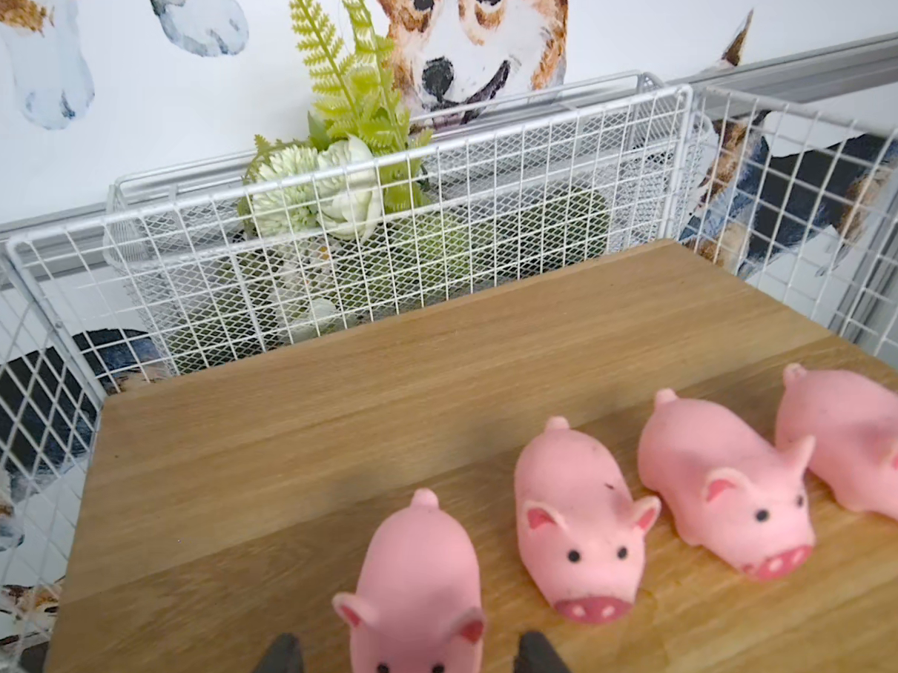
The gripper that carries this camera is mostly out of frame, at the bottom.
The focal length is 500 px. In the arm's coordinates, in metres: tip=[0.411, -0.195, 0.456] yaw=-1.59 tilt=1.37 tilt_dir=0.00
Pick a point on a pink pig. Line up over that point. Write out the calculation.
Pink pig: pixel (894, 465)
Spot straight below the gripper: (414, 668)
Error right in the image ≈ 0.122 m
Error up in the image ≈ 0.043 m
Image right, in the arm's axes = (cos(yaw), sin(yaw)) = (cos(-1.59), sin(-1.59)) = (-0.019, -1.000)
Image up, in the arm's axes = (-sin(yaw), cos(yaw)) = (1.000, -0.019)
Move = error right × image right + error up × image up = 0.122 × (-0.019, -1.000) + 0.043 × (1.000, -0.019) = (0.041, -0.123) m
New position = tip + move = (0.411, -0.195) + (0.041, -0.123) = (0.452, -0.318) m
Distance to move = √(0.041² + (-0.123)²) = 0.130 m
Lined up before moving (within 0.02 m)? 0.130 ≥ 0.02, so no
